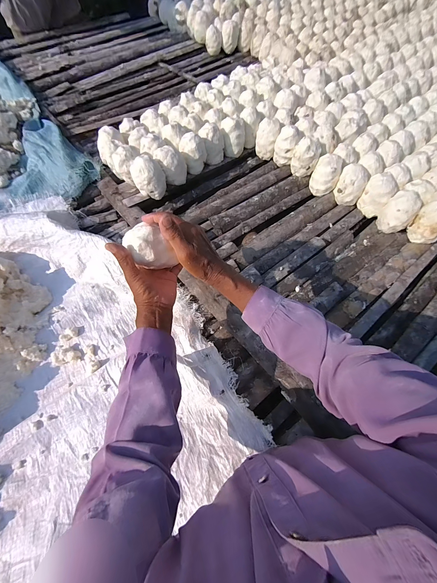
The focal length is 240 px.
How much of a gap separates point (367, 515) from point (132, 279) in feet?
1.19

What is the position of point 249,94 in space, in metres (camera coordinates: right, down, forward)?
(0.105, -0.659, 0.804)

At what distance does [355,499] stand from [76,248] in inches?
26.61

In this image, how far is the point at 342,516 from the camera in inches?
6.72

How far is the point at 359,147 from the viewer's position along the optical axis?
0.74 m

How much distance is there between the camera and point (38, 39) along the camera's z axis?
1.05m

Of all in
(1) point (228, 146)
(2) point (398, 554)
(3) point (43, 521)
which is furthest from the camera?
(1) point (228, 146)

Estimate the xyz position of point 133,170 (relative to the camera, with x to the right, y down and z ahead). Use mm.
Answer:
(-232, -328, 653)

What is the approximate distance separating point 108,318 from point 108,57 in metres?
1.18

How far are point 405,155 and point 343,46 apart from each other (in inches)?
23.92

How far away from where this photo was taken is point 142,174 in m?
0.64

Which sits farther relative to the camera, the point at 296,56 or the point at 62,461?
the point at 296,56

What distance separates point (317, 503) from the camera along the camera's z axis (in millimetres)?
191

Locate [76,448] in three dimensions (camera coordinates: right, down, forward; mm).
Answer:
(-275, 305, 468)

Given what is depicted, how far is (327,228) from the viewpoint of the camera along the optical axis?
28.17 inches

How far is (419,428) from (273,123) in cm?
84.6

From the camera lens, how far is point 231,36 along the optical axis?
3.426 ft

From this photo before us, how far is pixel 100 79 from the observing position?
98.9cm

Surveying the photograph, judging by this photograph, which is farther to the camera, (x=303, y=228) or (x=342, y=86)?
(x=342, y=86)

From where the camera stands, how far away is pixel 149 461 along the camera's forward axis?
0.28 metres

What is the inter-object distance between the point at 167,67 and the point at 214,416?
52.85 inches

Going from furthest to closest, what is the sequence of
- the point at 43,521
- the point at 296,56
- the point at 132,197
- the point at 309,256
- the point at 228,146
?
the point at 296,56 → the point at 228,146 → the point at 132,197 → the point at 309,256 → the point at 43,521

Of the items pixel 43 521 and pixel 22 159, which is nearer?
pixel 43 521
